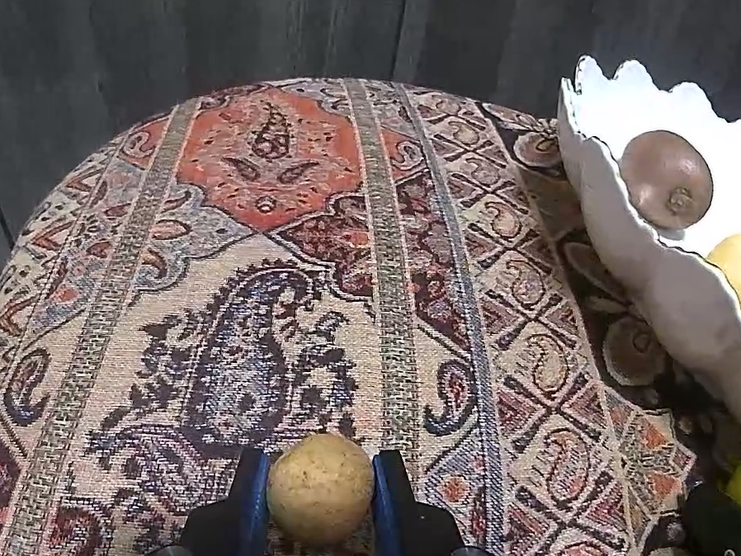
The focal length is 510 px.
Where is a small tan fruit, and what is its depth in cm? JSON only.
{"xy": [318, 484], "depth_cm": 10.3}
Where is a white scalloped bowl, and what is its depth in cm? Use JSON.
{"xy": [686, 299], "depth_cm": 13.5}
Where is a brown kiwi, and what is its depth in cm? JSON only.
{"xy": [667, 176], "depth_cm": 20.8}
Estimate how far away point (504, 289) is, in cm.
20.0
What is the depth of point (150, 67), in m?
0.371
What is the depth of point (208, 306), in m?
0.176
